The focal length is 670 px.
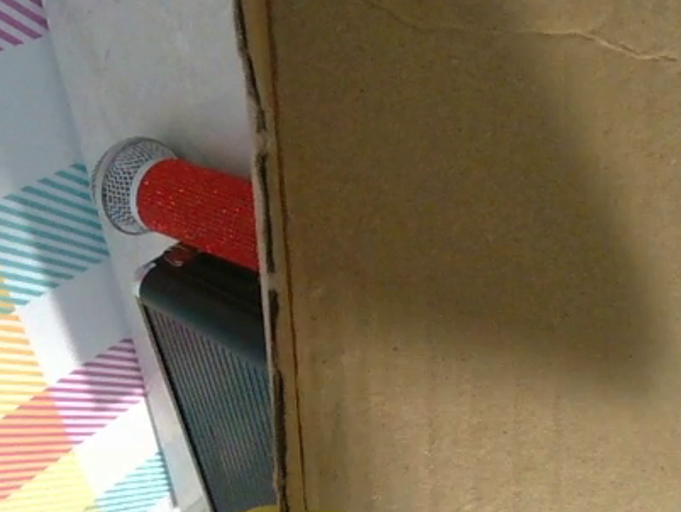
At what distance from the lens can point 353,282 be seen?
0.470 ft

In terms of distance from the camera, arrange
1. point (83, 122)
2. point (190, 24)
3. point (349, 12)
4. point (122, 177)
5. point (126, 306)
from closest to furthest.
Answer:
point (349, 12) → point (190, 24) → point (122, 177) → point (83, 122) → point (126, 306)

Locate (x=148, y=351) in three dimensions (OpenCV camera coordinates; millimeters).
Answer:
(-163, 81, 550)

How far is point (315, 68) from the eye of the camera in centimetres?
13.6

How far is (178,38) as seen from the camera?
1.020 feet

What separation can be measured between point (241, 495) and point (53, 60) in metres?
0.28

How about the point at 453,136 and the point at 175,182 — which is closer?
the point at 453,136

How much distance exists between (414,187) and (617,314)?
0.187 ft

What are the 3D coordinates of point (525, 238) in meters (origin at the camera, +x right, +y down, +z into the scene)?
(0.040, -0.004, 0.147)

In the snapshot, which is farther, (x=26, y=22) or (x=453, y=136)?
(x=26, y=22)

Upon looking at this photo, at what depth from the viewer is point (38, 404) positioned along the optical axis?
0.51 m

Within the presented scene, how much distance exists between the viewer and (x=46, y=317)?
481 millimetres

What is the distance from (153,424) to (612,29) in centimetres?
59.8

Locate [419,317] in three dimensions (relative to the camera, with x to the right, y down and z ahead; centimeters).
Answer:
(1.7, 1.4, 14.7)

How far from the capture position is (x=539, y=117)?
0.469ft

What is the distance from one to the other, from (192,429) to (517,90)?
0.956ft

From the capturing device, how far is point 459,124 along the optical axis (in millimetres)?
141

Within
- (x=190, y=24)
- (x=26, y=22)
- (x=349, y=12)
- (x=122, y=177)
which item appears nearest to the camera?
(x=349, y=12)

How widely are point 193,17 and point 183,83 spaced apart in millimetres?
38

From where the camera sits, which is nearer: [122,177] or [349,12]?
[349,12]

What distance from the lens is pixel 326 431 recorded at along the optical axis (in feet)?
0.48

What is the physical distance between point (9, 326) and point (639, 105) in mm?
439

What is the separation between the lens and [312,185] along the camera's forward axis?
0.14m
